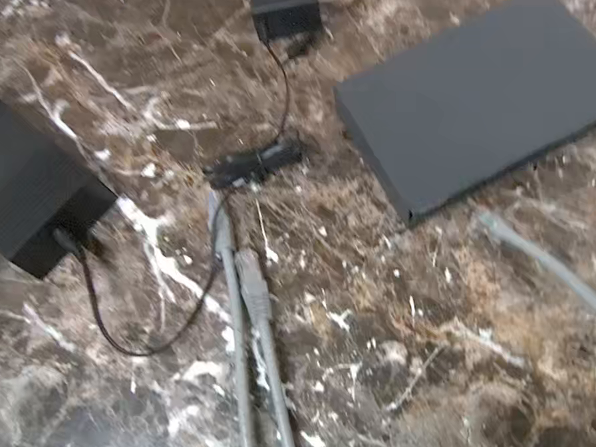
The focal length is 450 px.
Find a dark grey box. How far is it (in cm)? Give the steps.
Position in the image: (505, 87)
Endpoints: (365, 158), (594, 38)
Size in pixels = sqrt((594 - 365)^2 + (158 - 38)^2) = 259 px
Real size ≈ 16.1 cm
Distance = focal length * real size / size in pixels = 450 * 16.1 / 259 = 28.0 cm
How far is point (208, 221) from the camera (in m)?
0.283
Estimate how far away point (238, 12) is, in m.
0.349
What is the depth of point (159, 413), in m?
0.243
